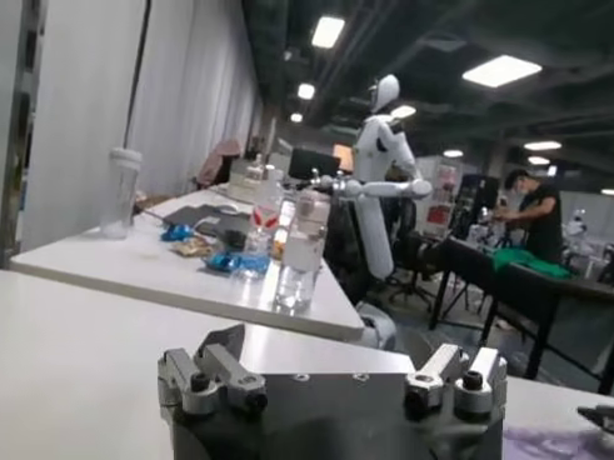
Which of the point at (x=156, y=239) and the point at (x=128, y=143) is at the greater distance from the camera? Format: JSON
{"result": "point at (x=128, y=143)"}
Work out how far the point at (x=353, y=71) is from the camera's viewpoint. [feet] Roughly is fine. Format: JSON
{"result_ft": 26}
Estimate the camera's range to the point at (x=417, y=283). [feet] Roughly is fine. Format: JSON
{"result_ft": 14}
